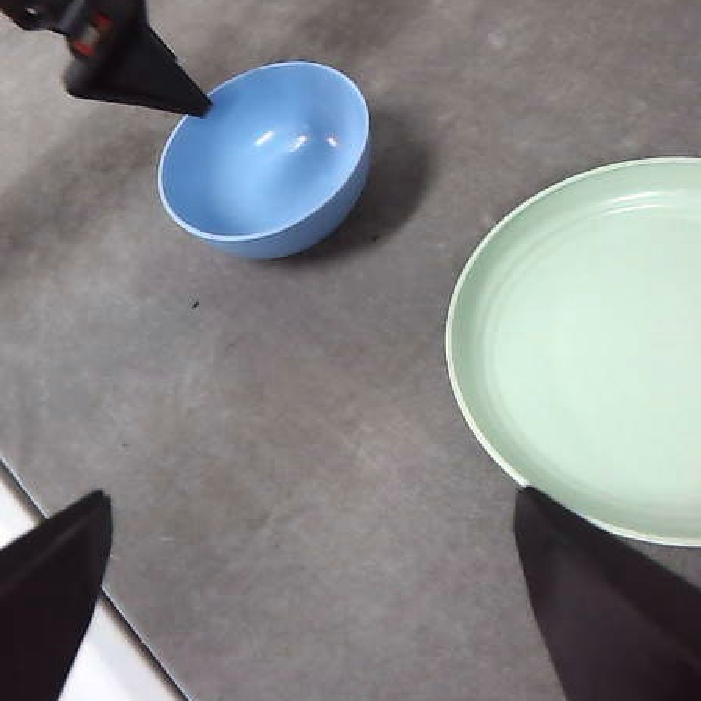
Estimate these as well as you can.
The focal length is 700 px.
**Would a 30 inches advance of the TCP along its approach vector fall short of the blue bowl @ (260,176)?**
no

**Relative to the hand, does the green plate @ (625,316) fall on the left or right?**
right

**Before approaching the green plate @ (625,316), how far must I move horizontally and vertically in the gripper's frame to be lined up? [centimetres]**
right 15.7 centimetres and down 4.5 centimetres

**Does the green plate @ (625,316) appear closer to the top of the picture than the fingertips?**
yes

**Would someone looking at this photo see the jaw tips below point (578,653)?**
no

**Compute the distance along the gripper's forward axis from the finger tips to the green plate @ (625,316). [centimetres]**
approx. 23.2 centimetres

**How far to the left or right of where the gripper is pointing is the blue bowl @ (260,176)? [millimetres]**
left 36 millimetres

